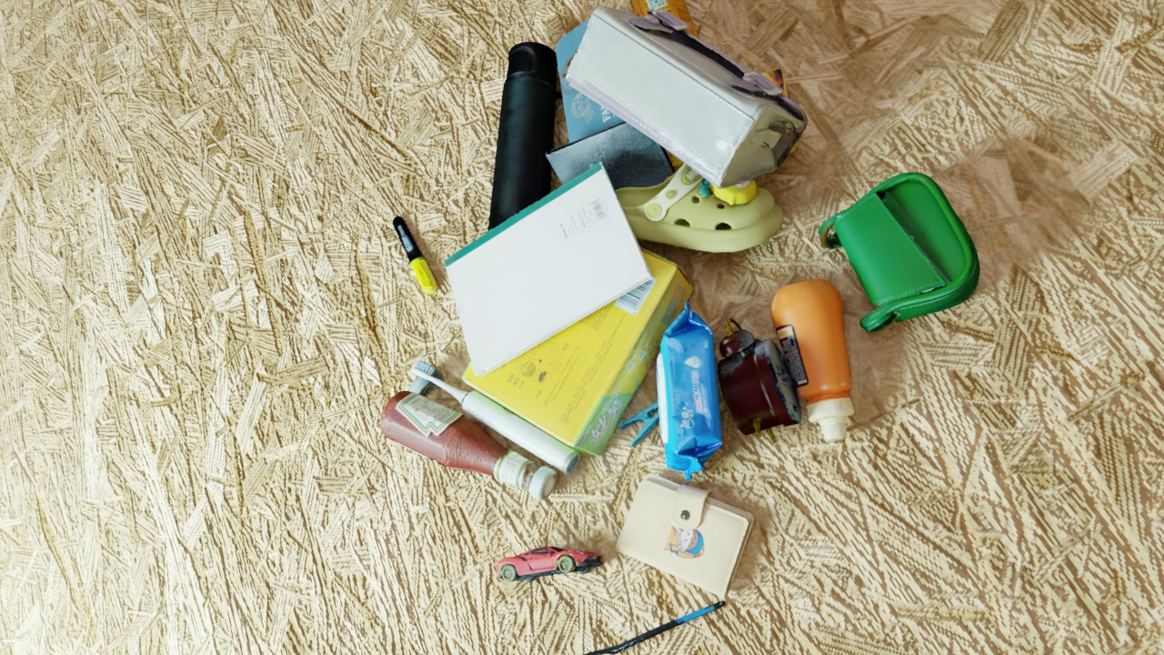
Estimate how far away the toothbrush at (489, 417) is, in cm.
89.6
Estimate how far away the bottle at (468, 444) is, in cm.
89.0
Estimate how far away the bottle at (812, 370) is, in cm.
77.5
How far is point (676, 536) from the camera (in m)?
0.782
